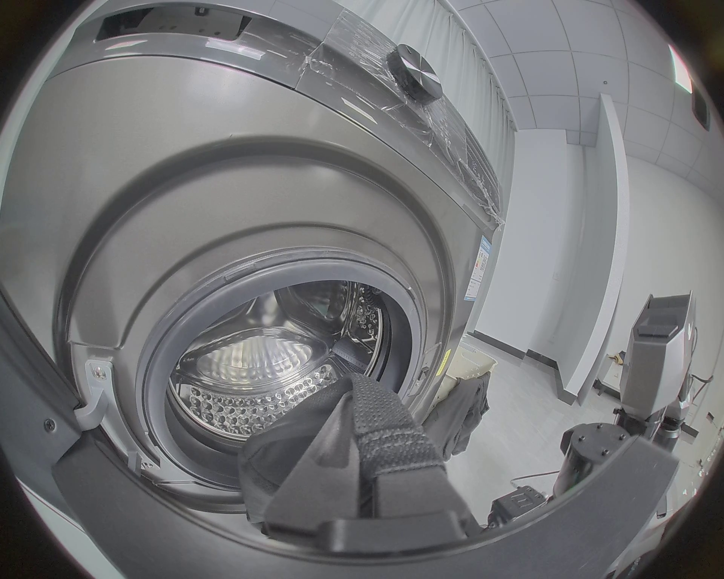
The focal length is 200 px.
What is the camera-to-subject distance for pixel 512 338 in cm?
189.4

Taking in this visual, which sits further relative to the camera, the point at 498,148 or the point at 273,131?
the point at 498,148

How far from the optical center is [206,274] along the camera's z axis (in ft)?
0.317

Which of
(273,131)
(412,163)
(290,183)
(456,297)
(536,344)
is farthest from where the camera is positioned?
(536,344)

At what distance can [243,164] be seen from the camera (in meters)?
0.088

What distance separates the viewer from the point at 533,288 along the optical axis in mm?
1764

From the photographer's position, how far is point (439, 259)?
224mm

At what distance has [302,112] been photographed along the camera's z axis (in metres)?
0.089

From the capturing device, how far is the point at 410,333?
0.241 meters

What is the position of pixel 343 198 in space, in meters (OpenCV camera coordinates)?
(-0.013, -0.065, 0.134)

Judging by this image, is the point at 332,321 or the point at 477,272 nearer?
the point at 477,272

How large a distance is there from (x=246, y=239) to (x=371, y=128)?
11.5 cm

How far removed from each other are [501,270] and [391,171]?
8.295 ft

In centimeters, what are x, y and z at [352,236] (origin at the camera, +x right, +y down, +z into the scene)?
(-0.7, -4.1, 15.1)

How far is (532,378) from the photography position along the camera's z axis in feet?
4.408

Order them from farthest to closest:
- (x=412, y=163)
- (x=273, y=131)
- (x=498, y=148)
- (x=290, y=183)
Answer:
1. (x=498, y=148)
2. (x=412, y=163)
3. (x=290, y=183)
4. (x=273, y=131)

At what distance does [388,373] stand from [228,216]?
0.951ft

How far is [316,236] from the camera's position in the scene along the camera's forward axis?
5.25 inches

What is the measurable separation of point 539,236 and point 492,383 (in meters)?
1.756

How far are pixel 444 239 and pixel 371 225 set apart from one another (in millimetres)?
103

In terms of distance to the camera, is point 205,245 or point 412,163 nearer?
point 205,245

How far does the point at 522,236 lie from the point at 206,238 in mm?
2710

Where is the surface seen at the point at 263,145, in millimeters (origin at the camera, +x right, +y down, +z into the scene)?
(-55, -81, 88)
